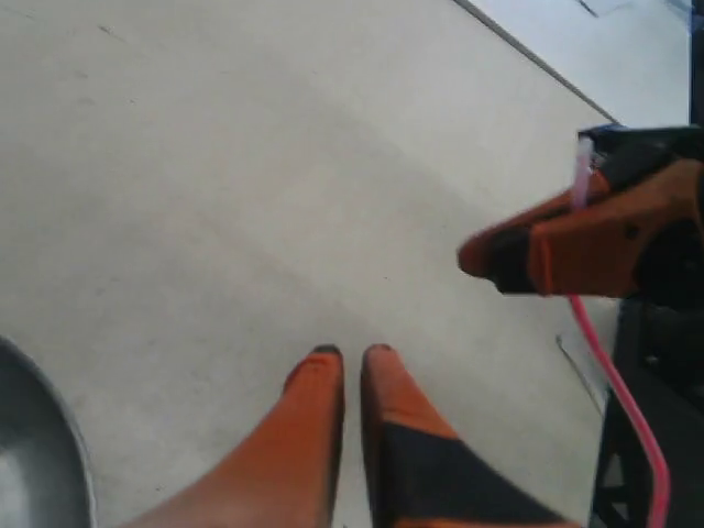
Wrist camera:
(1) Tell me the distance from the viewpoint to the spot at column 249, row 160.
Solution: I'd say 15.4 in.
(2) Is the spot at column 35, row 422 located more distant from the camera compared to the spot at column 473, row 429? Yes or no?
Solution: no
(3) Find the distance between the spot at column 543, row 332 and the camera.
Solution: Its depth is about 16.7 in.
